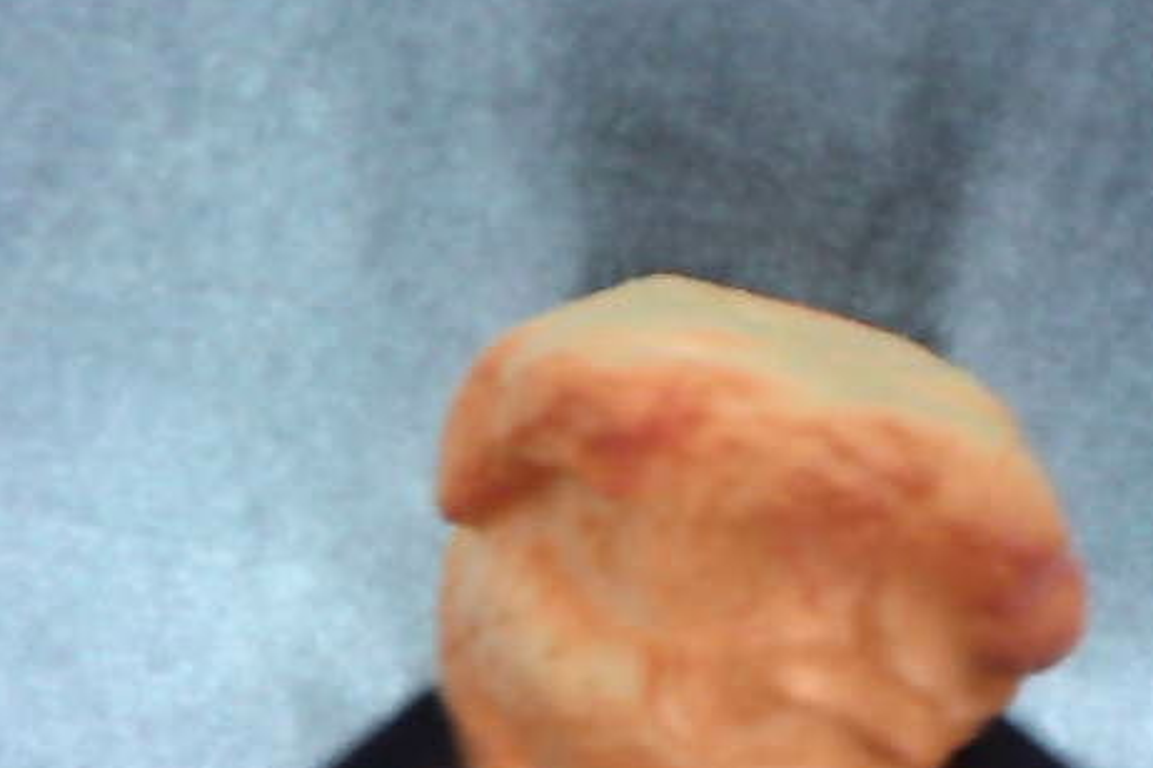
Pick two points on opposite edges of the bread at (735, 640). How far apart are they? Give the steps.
Actual span ≈ 4.9 cm
Edges: (437, 640), (1074, 640)
Span in pixels = 1074 - 437 = 637 px
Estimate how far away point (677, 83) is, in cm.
11.2
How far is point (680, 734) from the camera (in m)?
0.08
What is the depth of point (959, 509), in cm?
7.9
